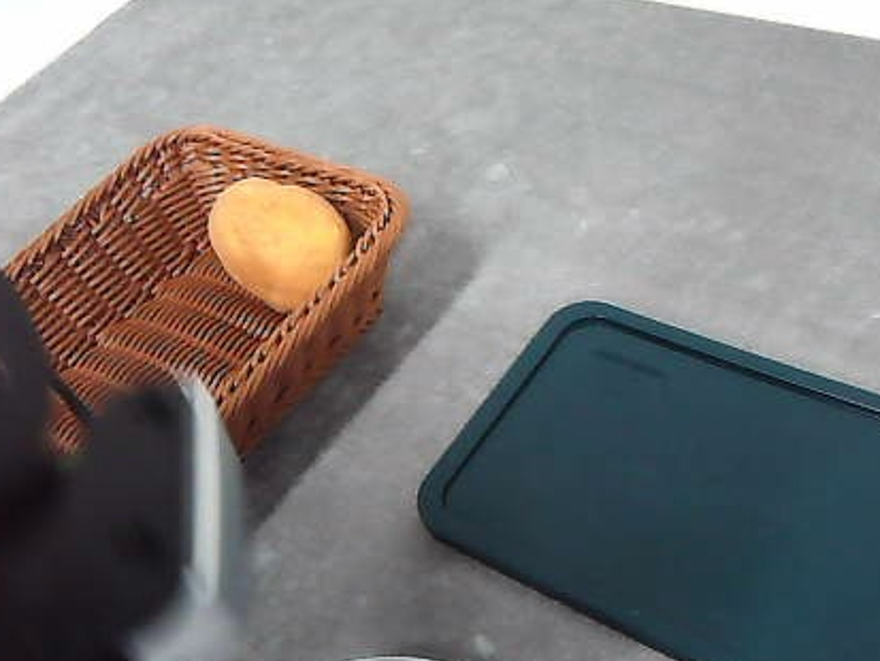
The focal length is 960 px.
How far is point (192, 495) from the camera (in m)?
0.19
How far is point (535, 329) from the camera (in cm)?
53.6
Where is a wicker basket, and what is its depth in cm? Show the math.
Pixel: (131, 303)
Edges: (49, 227), (363, 332)
Size in the image = √((363 - 49)² + (332 - 227)²) = 331 px
True size ≈ 18.8 cm
Depth = focal length · true size / size in the image = 960 · 18.8 / 331 = 54.5 cm
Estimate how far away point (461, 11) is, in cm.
74.2
